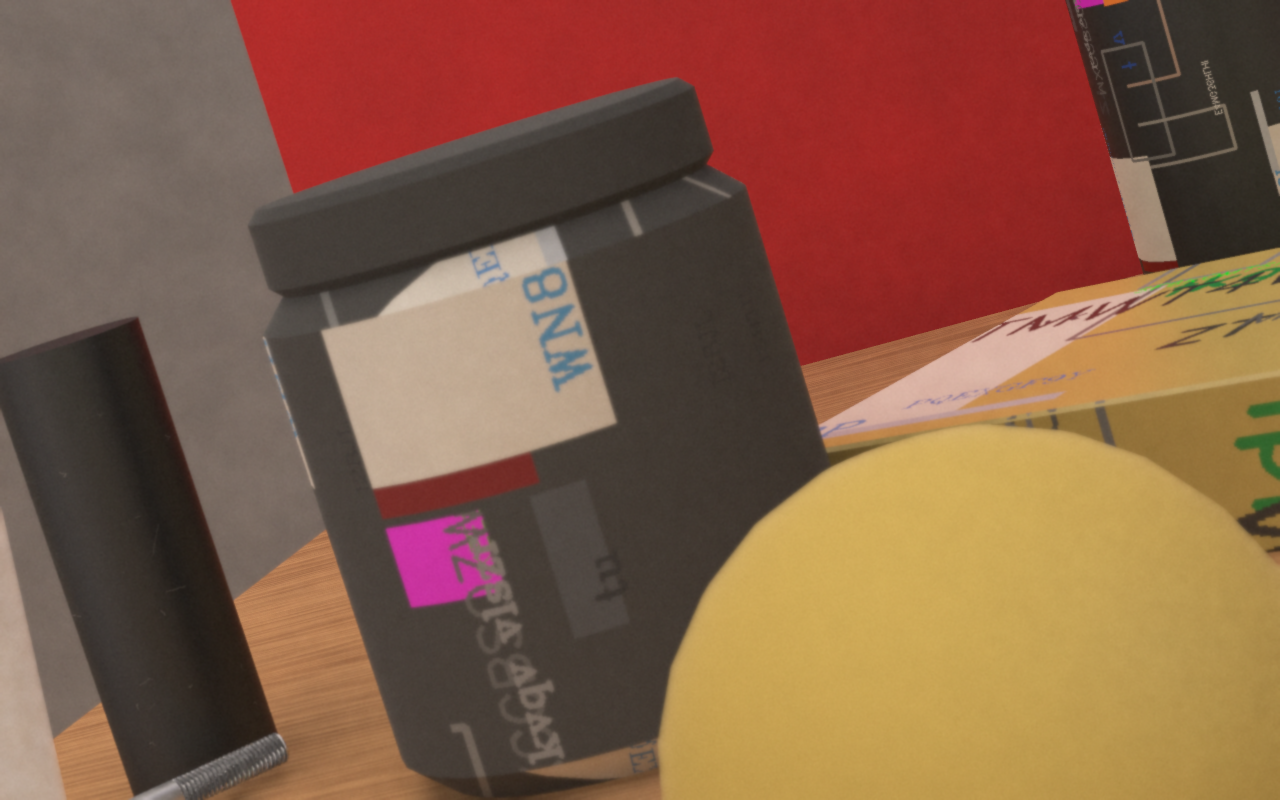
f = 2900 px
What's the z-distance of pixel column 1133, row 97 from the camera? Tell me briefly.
Somewhere near 62.3cm.
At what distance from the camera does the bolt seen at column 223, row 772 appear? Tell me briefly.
Looks like 52.0cm.
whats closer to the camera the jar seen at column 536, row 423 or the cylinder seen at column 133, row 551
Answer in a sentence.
The nearer one is the jar.
